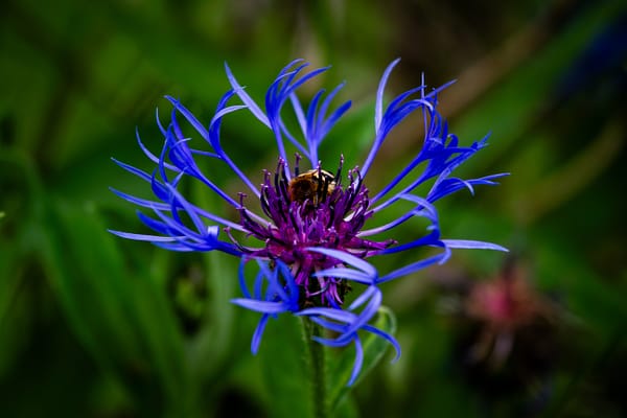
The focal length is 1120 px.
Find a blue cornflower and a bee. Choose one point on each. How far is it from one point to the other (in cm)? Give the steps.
Blue cornflower: at (306, 204), depth ≈ 17.1 cm
Bee: at (311, 186), depth ≈ 17.3 cm
Difference across the image ≈ 0.3 cm
Depth difference = 17.3 - 17.1 = 0.2 cm
Total distance = √(difference across the image² + depth difference²) = √(0.3² + 0.2²) = 0.4 cm
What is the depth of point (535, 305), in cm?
23.1
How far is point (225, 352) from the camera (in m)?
0.204
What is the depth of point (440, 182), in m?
0.161
